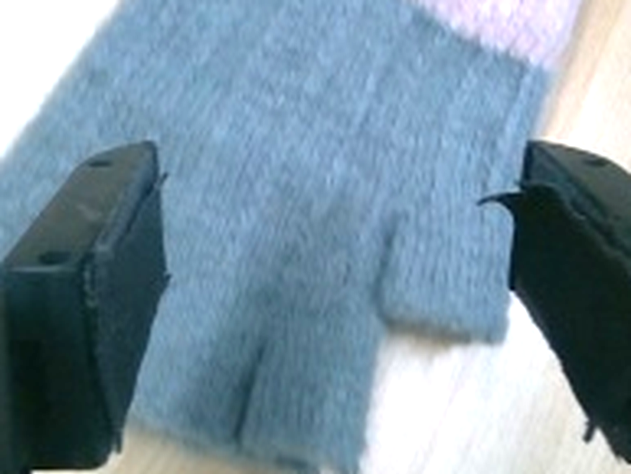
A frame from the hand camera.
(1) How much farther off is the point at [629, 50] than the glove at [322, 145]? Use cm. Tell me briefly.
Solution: Close to 3cm.
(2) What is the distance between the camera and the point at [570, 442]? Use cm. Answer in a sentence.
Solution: I'd estimate 17cm.
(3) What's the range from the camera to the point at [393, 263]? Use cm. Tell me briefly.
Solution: 17cm.
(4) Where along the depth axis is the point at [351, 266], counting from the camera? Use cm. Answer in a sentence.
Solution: I'd estimate 17cm.
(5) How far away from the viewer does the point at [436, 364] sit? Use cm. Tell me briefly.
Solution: 17cm from the camera.
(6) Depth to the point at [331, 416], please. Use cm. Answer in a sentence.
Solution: Its depth is about 16cm.
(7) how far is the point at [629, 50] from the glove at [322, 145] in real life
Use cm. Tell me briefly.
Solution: Straight line: 9cm.
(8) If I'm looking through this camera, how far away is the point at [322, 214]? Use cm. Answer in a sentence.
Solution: The camera is 17cm from the point at [322, 214].
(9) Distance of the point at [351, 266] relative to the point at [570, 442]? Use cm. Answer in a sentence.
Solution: I'd say 7cm.
